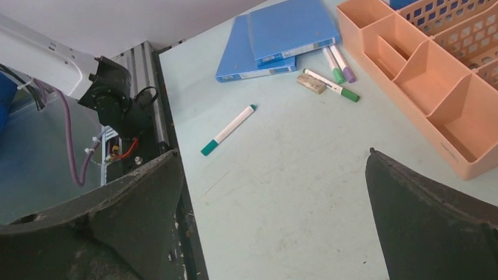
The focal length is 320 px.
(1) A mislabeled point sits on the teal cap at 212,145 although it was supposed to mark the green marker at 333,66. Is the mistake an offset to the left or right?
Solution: left
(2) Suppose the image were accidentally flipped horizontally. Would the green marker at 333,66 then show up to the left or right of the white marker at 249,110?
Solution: left
